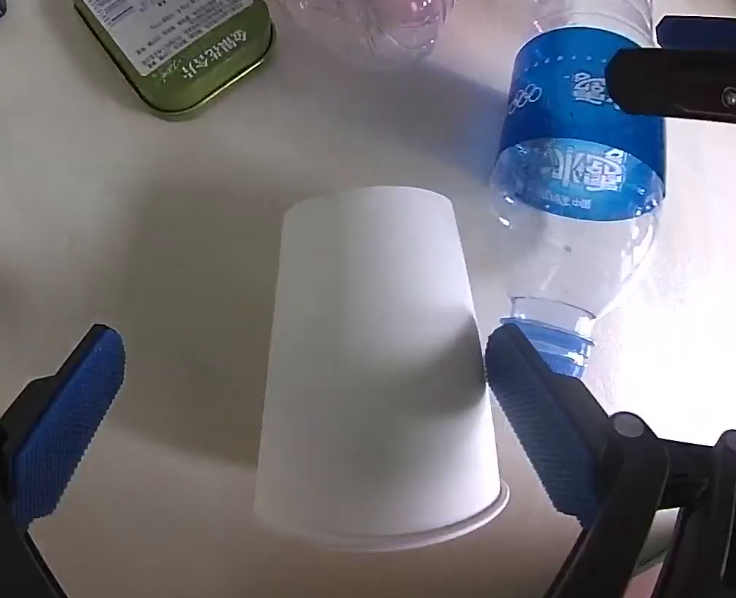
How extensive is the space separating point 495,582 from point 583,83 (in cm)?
23.1

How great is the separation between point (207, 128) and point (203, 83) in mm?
21

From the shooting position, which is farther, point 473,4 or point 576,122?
point 473,4

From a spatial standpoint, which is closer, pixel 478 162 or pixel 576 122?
pixel 576 122

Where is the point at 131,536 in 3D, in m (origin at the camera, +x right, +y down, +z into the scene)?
(-0.100, 0.113, 0.165)

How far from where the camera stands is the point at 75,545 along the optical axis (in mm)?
159

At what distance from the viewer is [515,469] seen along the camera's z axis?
0.657 ft

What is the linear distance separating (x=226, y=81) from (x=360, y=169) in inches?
2.76

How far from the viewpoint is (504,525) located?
0.649ft

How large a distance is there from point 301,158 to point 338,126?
0.02 metres

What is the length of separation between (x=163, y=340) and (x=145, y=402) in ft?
0.09

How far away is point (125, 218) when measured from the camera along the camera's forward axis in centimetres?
16.8

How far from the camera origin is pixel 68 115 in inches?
6.43

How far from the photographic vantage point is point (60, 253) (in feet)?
0.53

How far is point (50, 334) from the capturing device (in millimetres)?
161

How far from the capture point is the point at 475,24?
0.661ft

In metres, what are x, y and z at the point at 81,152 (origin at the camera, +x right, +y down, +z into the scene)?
(-0.127, -0.063, 0.165)

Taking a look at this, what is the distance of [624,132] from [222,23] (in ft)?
0.55

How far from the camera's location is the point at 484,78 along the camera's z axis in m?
0.20

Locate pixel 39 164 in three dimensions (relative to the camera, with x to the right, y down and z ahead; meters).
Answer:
(-0.150, -0.057, 0.160)
